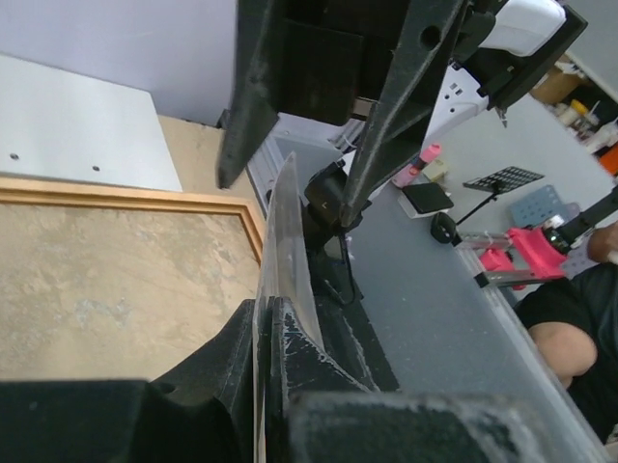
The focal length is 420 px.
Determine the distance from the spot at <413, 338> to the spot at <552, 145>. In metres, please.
2.423 meters
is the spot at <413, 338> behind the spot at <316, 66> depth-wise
yes
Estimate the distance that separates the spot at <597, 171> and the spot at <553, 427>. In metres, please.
2.149 meters
